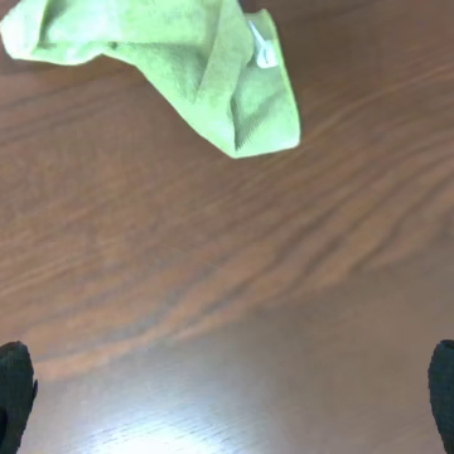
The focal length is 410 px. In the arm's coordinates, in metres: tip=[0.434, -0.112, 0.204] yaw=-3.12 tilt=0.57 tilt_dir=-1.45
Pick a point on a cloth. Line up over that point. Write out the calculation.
Cloth: at (191, 42)
Spot straight below the gripper: (245, 311)
Gap right in the picture ≈ -0.036 m
Gap up in the picture ≈ 0.189 m
Picture right, in the arm's axes = (cos(yaw), sin(yaw)) = (cos(-3.12), sin(-3.12)) = (-1.000, -0.022)
Picture up, in the arm's axes = (-sin(yaw), cos(yaw)) = (0.022, -1.000)
Move = gap right · picture right + gap up · picture up = -0.036 · (-1.000, -0.022) + 0.189 · (0.022, -1.000) = (0.040, -0.188) m
Target = tip + move = (0.434, -0.112) + (0.040, -0.188) = (0.474, -0.300) m
Distance to move = √(0.040² + (-0.188)²) = 0.192 m
Lined up already (within 0.02 m)? 0.192 ≥ 0.02, so no
